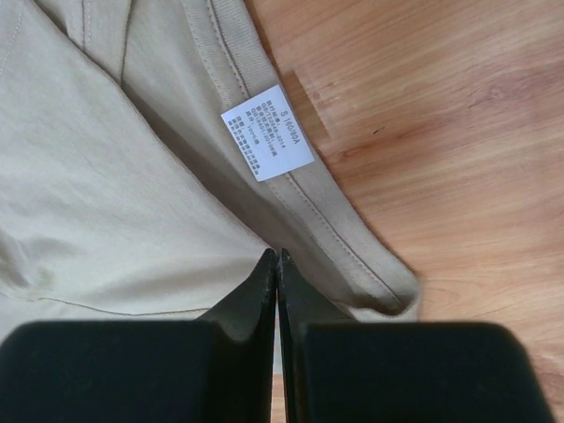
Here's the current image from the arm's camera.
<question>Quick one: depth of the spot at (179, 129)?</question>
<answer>~160 mm</answer>
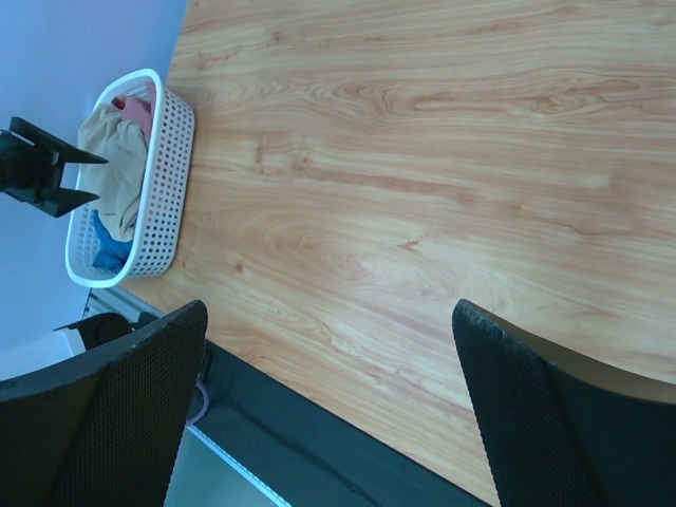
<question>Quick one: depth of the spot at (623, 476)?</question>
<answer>~65 mm</answer>
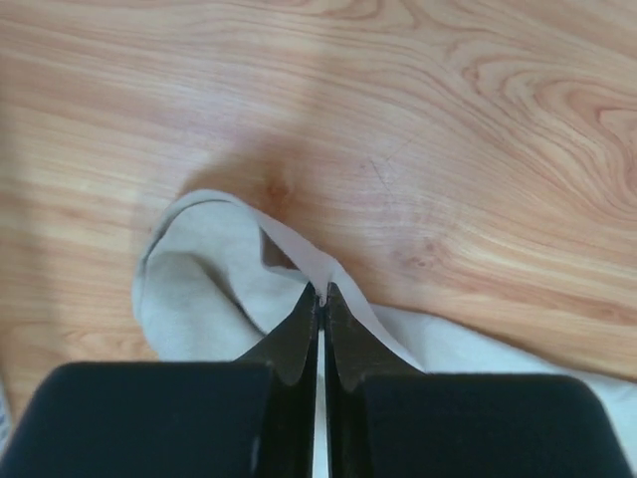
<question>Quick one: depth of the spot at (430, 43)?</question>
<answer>~176 mm</answer>
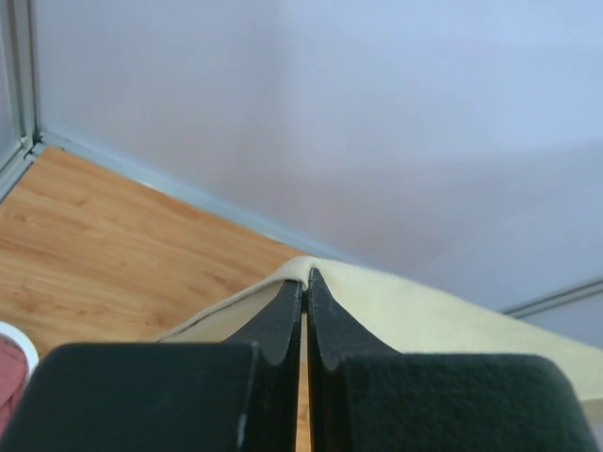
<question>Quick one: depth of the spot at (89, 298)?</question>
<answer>~577 mm</answer>
